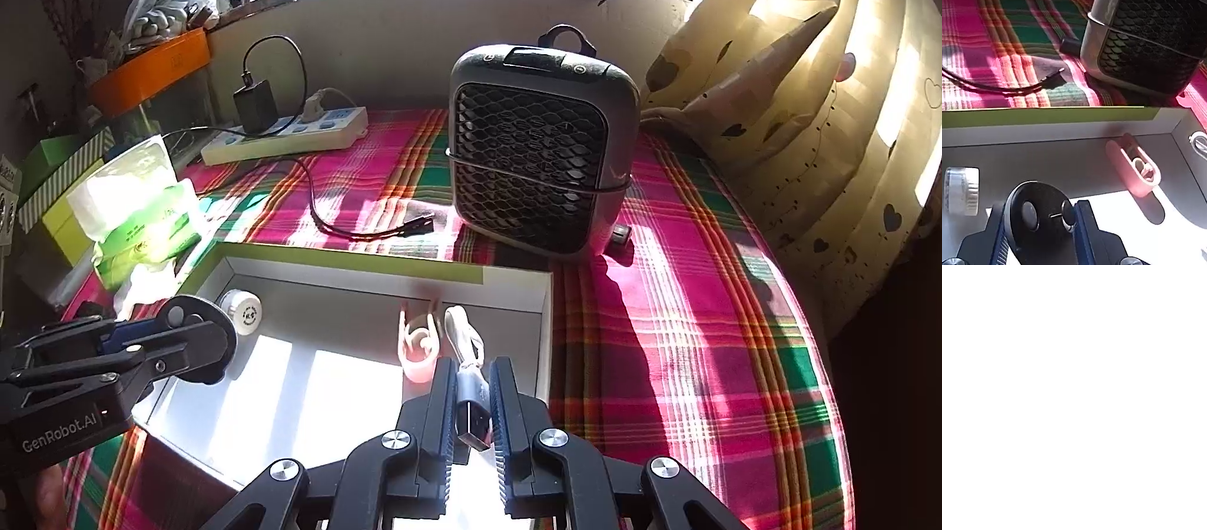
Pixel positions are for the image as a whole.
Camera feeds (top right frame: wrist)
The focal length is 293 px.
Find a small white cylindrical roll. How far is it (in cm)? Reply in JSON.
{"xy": [961, 191], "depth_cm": 14.9}
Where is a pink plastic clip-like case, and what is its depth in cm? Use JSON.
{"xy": [1134, 170], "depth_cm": 19.8}
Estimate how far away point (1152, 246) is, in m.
0.180
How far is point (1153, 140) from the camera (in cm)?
24.5
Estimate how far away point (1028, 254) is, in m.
0.098
